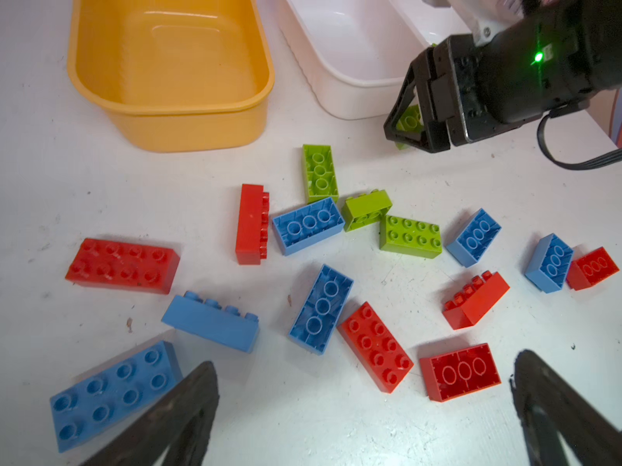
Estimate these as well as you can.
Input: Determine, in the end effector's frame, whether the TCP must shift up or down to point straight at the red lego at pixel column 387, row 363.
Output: down
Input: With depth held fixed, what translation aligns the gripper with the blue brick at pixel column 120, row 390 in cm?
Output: 14.6 to the left, 7.9 down
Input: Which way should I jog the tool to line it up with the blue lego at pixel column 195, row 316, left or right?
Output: left
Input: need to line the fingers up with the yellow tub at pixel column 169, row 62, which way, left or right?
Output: left
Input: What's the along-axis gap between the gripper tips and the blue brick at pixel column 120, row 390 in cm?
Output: 4.9
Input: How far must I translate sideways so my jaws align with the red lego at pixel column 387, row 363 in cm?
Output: 3.8 to the right
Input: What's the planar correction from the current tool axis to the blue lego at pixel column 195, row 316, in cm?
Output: 10.6 to the left, 5.0 down
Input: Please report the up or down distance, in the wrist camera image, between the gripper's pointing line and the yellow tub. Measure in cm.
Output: 11.5 up
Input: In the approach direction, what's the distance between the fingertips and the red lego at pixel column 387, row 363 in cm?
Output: 8.6
